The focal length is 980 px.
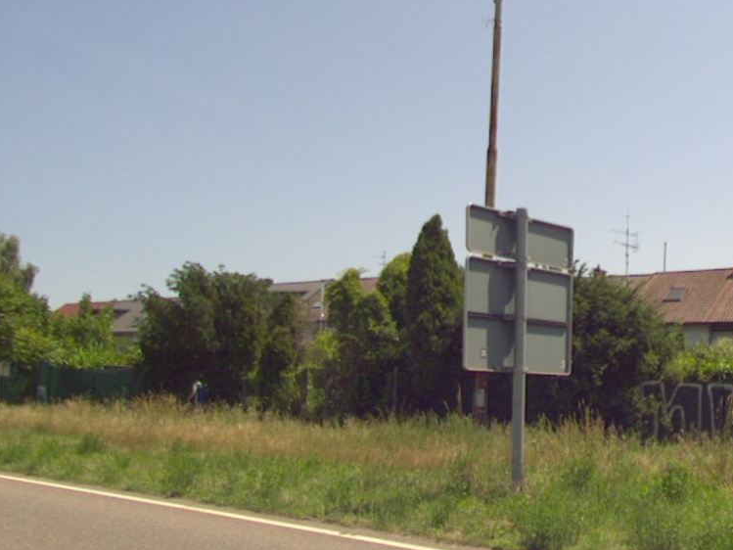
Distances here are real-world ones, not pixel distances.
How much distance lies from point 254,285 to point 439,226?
8.52m

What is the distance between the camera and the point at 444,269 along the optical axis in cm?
2432

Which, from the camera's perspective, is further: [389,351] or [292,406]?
[292,406]

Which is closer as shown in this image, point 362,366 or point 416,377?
point 416,377

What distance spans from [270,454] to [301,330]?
47.0 feet

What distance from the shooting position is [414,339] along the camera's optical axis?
2359cm

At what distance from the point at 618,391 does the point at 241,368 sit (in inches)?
503

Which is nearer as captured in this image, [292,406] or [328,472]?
[328,472]

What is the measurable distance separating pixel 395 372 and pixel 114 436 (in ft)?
24.1

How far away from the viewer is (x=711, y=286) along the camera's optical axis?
60478 millimetres

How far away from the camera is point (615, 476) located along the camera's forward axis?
453 inches

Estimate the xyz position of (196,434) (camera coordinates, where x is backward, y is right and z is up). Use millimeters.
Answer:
(-19113, -3205, -2983)

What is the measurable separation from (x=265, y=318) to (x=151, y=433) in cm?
1034

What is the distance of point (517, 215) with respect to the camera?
10.9m

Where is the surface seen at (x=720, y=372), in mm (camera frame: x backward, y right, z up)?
(-21448, 8096, -2141)

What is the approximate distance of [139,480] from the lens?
1321 cm

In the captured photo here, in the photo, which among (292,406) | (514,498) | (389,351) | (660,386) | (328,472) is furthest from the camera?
(292,406)

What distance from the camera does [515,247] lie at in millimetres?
11048

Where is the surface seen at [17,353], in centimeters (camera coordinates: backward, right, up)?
(-4828, -1629, -370)

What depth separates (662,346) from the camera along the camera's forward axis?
21074mm

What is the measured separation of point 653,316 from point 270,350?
12.1 m

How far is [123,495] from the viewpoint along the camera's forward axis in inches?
471

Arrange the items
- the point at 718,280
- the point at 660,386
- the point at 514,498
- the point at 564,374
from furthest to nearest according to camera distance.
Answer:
the point at 718,280, the point at 660,386, the point at 564,374, the point at 514,498
